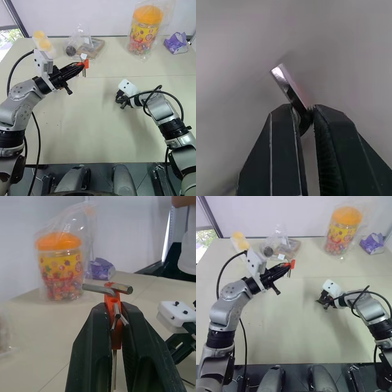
Which is closest to the camera between the spot at pixel (345, 162) and the loose hex key @ (290, 85)?
The spot at pixel (345, 162).
Guess how far the spot at pixel (277, 49) is from the lens. Use cm.
Approx. 10 cm.
how far the spot at pixel (317, 118) from the loose hex key @ (290, 85)
Use cm.
Approx. 2 cm.
I want to know how far the spot at pixel (199, 121) is from the camera. Use cm.
Approx. 10 cm.
